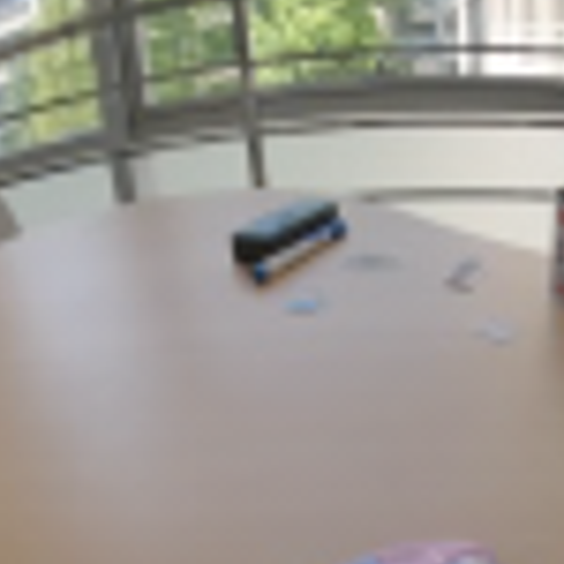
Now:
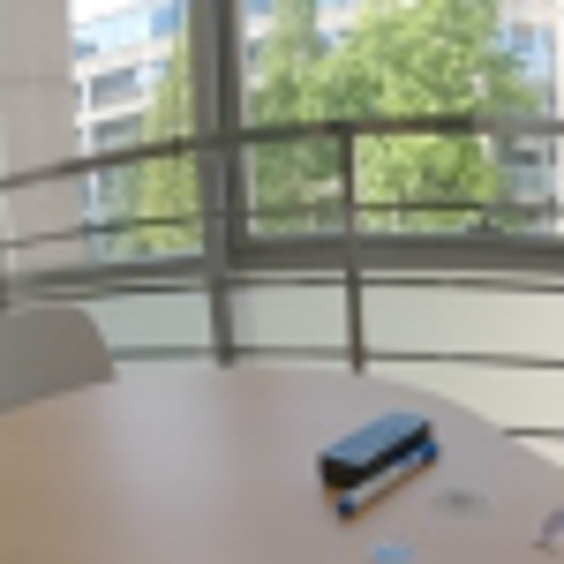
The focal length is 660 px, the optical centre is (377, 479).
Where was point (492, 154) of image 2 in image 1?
[384, 1]
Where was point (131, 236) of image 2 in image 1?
[28, 124]
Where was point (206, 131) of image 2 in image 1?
[100, 11]
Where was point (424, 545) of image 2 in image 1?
[339, 295]
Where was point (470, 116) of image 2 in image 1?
out of view
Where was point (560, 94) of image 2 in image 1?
out of view
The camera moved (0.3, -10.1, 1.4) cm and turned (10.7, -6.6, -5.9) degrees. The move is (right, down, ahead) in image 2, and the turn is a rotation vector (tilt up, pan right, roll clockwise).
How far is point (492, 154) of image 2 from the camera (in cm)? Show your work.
Same point in image 1: (384, 1)
Lens distortion: too large to triangulate
Depth by eye ≈ 153.3 cm
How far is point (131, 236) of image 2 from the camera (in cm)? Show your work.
Same point in image 1: (28, 124)
Lens distortion: too large to triangulate
Depth by eye ≈ 189.5 cm
